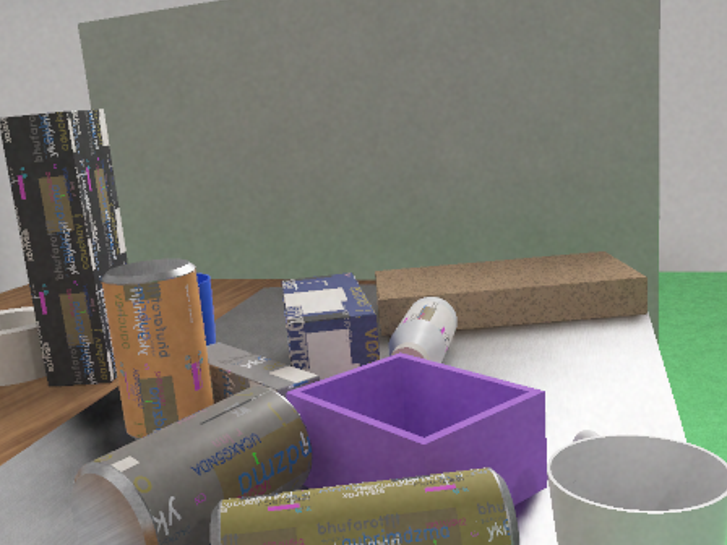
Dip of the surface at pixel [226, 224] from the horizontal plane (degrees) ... 90
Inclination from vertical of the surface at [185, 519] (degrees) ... 5
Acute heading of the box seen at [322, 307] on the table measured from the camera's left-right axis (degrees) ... 83
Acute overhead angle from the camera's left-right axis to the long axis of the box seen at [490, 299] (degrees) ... 1
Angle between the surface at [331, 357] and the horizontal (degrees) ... 90
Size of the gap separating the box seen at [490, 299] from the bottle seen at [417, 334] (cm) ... 3.5
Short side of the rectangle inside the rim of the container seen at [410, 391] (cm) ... 8.1
